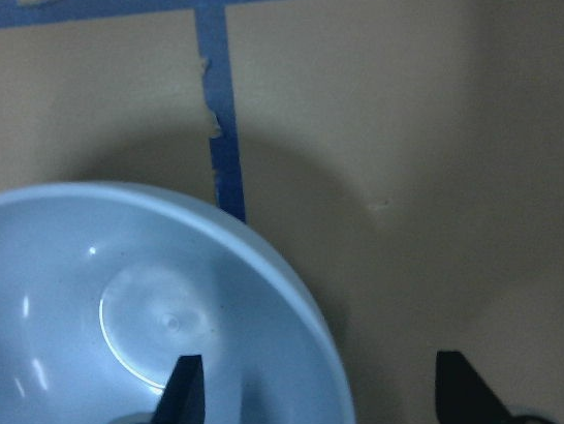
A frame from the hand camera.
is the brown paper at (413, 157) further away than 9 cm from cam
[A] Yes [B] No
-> [A] Yes
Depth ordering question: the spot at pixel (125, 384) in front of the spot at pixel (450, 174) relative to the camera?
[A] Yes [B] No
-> [B] No
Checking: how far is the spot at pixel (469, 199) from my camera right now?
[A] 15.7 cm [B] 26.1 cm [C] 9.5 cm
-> [A] 15.7 cm
